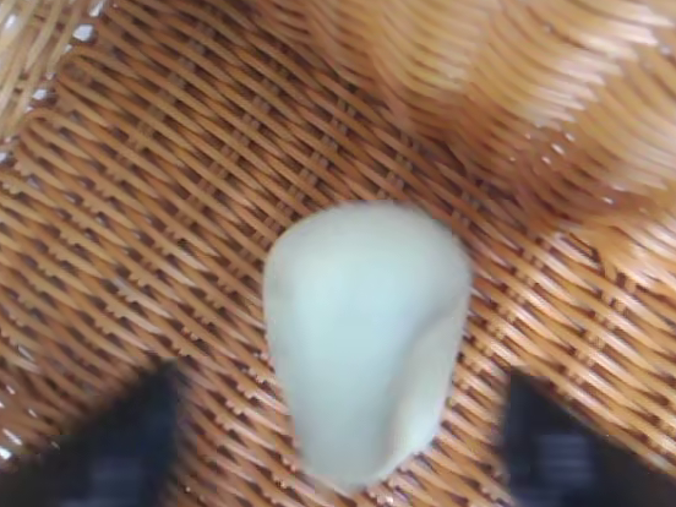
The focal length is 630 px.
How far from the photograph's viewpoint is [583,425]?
9.5 cm

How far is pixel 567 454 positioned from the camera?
0.312 feet

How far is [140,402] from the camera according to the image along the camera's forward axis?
0.103 m

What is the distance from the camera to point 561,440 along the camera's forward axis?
9.7 centimetres

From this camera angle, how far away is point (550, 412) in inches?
3.99

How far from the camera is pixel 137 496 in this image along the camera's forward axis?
0.104 metres

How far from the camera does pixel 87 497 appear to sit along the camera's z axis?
8.5cm

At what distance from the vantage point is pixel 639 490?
7.9 centimetres
